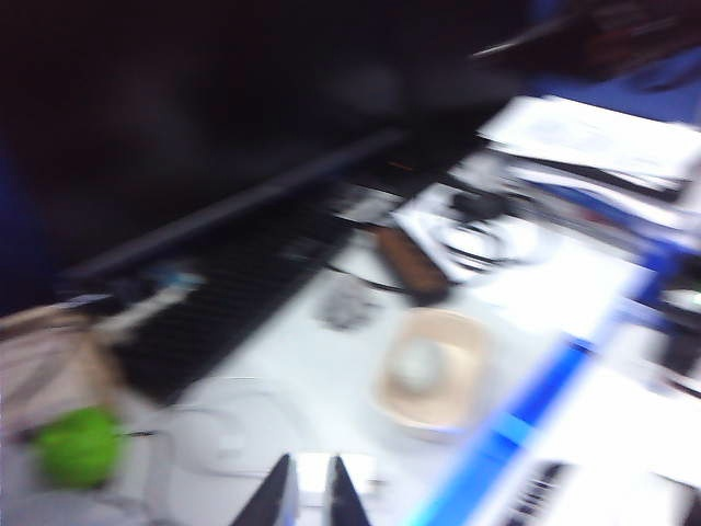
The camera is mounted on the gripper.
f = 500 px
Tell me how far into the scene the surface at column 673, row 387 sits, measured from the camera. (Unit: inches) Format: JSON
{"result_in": 23.5}

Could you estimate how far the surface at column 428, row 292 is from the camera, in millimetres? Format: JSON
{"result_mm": 725}

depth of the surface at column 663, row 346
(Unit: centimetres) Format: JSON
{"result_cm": 60.7}

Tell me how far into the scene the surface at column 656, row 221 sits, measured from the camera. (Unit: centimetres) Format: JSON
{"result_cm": 78.9}

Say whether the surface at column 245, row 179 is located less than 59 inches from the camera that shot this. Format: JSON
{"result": true}

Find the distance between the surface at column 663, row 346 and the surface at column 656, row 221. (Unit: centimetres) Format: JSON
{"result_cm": 26.7}

